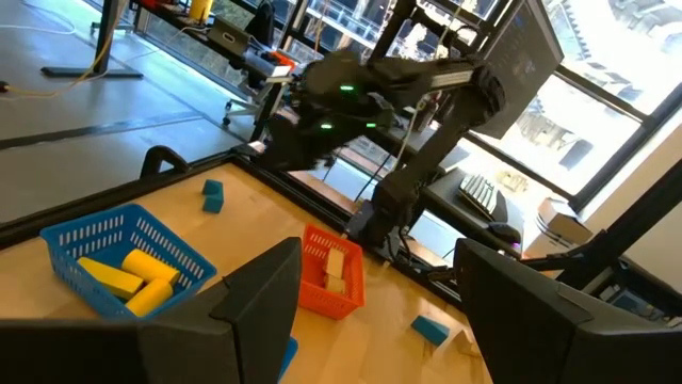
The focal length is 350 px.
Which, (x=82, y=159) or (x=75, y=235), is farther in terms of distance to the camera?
(x=82, y=159)

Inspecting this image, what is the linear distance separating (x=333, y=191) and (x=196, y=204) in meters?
0.36

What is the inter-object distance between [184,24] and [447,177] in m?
1.75

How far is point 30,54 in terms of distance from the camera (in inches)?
100.50

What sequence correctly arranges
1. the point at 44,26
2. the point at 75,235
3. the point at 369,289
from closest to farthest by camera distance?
the point at 75,235
the point at 369,289
the point at 44,26

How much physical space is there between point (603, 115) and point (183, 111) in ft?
11.97

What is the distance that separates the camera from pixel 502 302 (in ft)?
0.25

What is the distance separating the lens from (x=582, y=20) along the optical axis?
9.269 feet

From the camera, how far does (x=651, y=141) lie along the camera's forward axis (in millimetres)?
2811

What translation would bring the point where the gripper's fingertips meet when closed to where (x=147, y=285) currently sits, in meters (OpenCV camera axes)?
(-0.244, 0.088, 0.298)

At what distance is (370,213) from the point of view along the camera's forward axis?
0.81 metres

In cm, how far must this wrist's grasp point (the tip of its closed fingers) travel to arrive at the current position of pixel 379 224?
62.0

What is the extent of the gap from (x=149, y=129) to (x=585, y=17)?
355.3cm

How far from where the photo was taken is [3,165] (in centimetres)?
162.9

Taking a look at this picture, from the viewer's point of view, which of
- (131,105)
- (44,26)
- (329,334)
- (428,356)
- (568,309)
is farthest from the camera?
(44,26)

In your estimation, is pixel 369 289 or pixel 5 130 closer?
pixel 369 289

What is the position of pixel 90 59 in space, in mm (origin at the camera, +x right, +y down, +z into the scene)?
(-2199, -1178, 2953)

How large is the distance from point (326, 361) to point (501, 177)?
3305 millimetres

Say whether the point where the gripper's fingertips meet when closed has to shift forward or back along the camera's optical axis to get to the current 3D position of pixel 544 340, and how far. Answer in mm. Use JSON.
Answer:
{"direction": "back", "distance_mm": 46}

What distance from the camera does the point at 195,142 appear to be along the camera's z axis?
103.62 inches

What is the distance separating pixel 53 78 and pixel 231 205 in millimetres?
2717

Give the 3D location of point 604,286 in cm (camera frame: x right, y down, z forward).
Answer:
(232.5, 81.2, 304.3)

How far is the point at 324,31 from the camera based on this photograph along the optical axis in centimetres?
343.8

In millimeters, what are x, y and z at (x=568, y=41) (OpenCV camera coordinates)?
(1907, -1310, 2899)

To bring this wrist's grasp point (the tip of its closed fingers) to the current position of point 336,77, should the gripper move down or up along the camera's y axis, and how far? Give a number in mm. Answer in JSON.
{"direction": "up", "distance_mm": 167}

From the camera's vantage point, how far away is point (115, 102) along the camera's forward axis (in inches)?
100.96

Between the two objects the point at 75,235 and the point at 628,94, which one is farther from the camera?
the point at 628,94
